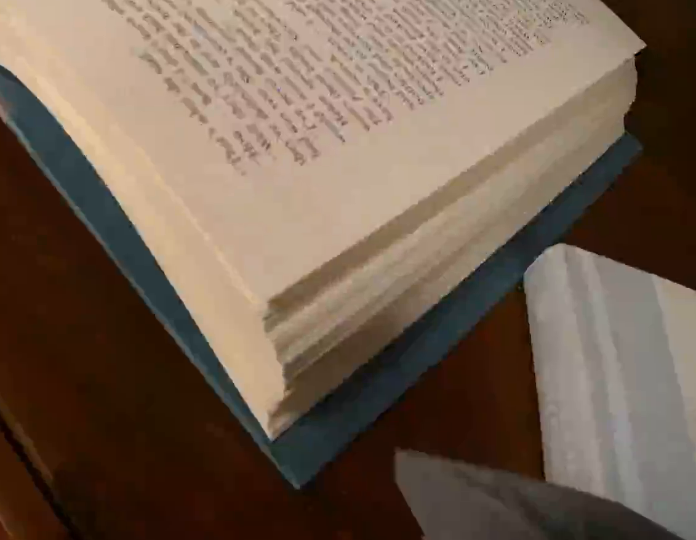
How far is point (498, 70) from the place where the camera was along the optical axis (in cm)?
19.7

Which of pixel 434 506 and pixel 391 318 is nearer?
pixel 434 506

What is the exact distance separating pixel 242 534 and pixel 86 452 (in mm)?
41

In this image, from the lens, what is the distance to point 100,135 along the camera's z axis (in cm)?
12.9

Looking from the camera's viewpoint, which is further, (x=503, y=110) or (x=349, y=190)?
(x=503, y=110)

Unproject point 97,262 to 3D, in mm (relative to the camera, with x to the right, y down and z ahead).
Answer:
(-67, -3, 156)

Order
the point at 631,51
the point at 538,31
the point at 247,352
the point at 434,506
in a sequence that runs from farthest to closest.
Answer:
1. the point at 631,51
2. the point at 538,31
3. the point at 247,352
4. the point at 434,506

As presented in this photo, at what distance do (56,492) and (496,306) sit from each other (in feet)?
0.469

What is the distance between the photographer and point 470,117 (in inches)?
6.96

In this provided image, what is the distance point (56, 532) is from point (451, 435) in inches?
4.16

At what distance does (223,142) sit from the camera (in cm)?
13.1

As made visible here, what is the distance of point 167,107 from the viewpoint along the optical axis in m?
0.130

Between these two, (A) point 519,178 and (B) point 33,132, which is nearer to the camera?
(B) point 33,132

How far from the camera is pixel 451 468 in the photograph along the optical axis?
104mm

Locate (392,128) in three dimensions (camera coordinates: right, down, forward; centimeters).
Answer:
(1.2, -3.6, 15.9)

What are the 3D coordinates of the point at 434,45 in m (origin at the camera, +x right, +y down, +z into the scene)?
(0.027, -0.068, 0.188)

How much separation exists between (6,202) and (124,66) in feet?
0.193

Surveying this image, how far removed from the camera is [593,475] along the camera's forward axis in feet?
0.508

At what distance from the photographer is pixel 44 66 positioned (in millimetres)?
134

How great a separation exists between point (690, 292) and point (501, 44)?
10.4 cm

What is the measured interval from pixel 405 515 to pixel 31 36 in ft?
0.496

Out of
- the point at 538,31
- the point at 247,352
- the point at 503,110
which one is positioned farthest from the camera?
the point at 538,31

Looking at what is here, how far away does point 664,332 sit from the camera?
197 millimetres
